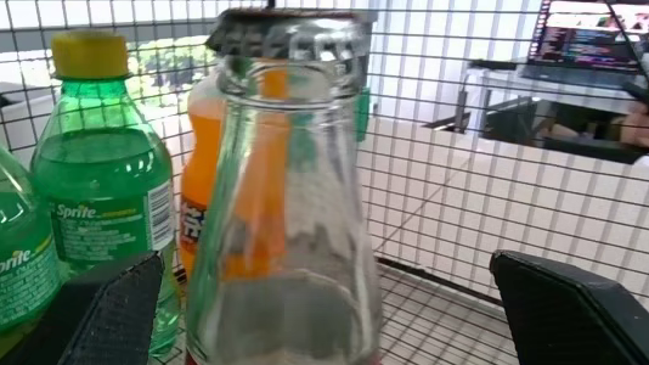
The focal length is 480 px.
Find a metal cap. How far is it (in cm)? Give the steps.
Location: (258, 33)
Opposite edges: (213, 31), (365, 37)
Apparent size = √((365 - 213)² + (37 - 31)²) = 152 px
True size ≈ 3.1 cm
Distance from the camera = focal length · true size / apparent size = 480 · 3.1 / 152 = 9.8 cm
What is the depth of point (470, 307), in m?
0.335
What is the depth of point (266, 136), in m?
0.099
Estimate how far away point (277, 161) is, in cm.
10.1
